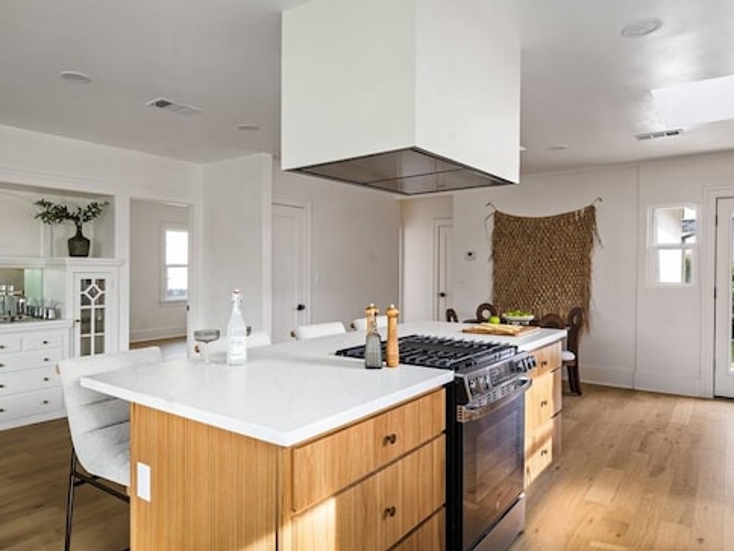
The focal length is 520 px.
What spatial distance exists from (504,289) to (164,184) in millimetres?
4056

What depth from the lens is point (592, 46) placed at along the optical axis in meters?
2.67

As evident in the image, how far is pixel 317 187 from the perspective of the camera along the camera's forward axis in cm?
598

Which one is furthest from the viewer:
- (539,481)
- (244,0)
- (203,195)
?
(203,195)

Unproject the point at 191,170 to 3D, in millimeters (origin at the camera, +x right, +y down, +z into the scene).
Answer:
(-1874, -1119, 5437)

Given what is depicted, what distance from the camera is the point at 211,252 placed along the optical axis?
18.0ft

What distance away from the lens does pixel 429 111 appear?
6.59ft

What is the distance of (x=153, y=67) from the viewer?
9.41ft

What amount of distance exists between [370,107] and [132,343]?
24.2 ft

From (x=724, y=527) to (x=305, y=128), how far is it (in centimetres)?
284

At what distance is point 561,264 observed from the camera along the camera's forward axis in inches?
240

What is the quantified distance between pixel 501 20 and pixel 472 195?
4.40m

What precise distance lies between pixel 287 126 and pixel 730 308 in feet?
16.4

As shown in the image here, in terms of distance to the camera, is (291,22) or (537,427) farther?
(537,427)

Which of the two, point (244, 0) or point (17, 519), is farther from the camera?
point (17, 519)

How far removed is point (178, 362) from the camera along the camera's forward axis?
2181mm

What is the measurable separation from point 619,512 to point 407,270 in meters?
5.45

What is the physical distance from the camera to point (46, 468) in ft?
10.7

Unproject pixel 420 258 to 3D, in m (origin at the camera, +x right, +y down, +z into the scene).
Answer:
(0.81, -0.26, 8.00)

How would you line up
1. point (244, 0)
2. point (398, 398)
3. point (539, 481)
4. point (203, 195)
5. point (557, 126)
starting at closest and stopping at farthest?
point (398, 398)
point (244, 0)
point (539, 481)
point (557, 126)
point (203, 195)

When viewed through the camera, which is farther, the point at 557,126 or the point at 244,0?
the point at 557,126

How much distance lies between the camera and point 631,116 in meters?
3.90

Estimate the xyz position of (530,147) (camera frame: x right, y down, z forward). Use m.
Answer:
(1.50, -1.18, 4.88)
